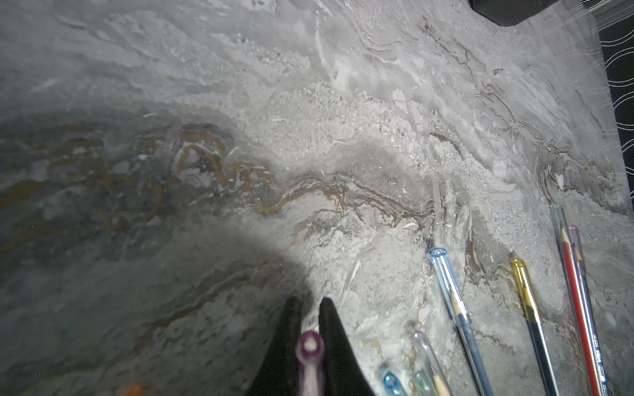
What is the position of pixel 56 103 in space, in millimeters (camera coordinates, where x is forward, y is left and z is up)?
(71, 82, 25)

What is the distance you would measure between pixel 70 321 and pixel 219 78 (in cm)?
9.2

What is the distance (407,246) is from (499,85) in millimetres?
191

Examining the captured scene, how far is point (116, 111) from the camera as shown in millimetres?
77

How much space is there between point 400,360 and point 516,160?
20.3 cm

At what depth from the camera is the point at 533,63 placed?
257 mm

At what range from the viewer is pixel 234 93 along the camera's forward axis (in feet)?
0.318

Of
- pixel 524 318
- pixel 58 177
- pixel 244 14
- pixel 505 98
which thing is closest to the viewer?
pixel 58 177

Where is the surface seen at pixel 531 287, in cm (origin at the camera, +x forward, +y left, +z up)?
(19.2, -19.0, -8.1)

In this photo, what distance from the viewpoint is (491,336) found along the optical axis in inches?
6.22

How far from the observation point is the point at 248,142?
97 mm

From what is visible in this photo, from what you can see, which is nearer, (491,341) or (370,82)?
(370,82)

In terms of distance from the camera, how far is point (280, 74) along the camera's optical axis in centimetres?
10.8

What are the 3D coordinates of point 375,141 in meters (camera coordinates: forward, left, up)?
(0.131, -0.038, 0.025)

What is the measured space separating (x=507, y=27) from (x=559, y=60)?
14.0cm

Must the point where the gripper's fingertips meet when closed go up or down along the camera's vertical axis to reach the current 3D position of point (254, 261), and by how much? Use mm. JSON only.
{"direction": "up", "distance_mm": 22}

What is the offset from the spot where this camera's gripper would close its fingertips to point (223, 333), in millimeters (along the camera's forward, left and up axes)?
(-11, 34, -1)

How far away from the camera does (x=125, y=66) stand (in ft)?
0.263

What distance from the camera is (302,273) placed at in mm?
101

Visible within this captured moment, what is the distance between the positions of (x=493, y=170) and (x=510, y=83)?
10.3 centimetres

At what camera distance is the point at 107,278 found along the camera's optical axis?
7.1 cm

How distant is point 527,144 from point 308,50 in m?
0.245

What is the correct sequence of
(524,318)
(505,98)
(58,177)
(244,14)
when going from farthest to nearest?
1. (505,98)
2. (524,318)
3. (244,14)
4. (58,177)

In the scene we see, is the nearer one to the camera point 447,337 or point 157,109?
point 157,109

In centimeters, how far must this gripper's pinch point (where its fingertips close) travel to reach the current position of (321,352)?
2.3

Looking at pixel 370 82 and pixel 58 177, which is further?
pixel 370 82

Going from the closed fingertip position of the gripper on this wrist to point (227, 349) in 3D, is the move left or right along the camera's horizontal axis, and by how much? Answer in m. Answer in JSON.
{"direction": "left", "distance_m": 0.032}
